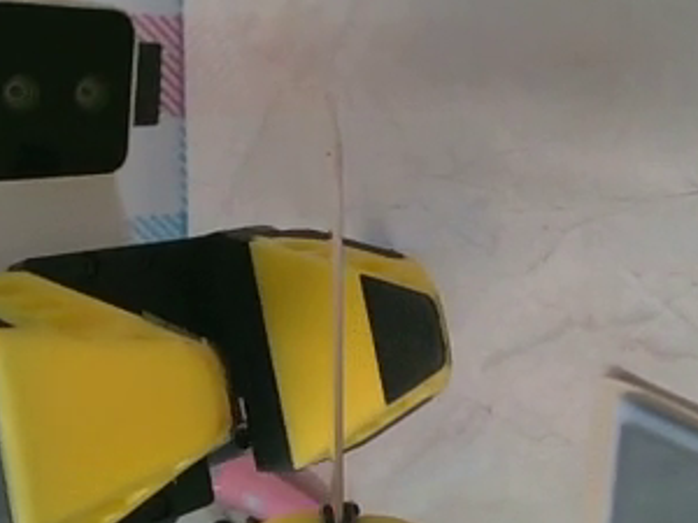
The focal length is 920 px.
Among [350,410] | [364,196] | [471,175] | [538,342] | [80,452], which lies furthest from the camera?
[364,196]

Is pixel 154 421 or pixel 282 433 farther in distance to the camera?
pixel 282 433

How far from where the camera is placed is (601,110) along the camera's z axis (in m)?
0.32

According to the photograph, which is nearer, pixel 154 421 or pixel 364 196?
pixel 154 421

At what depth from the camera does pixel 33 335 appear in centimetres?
14.6

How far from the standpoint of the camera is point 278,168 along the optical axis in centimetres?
57.9

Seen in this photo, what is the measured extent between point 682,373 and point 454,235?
134 mm

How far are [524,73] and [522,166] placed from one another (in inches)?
1.43

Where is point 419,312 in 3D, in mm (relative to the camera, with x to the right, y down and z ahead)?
(14, 10, 189)

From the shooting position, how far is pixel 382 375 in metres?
0.20

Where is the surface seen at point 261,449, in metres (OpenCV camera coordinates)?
(-0.022, 0.047, 0.232)

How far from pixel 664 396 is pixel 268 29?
1.212 feet

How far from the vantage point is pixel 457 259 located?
40.6cm

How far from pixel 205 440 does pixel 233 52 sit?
0.52 m

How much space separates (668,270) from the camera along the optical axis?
0.976 ft

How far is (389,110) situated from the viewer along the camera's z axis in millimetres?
448

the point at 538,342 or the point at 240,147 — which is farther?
the point at 240,147

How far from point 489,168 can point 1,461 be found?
27.1 cm

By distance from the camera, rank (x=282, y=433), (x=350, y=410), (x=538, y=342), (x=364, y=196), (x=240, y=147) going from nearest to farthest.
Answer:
(x=350, y=410) < (x=282, y=433) < (x=538, y=342) < (x=364, y=196) < (x=240, y=147)

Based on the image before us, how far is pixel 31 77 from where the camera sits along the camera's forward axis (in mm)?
205

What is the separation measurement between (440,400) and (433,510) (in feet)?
0.18

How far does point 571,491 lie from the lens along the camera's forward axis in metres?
0.35

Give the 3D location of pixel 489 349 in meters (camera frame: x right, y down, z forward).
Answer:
(0.059, 0.037, 0.390)
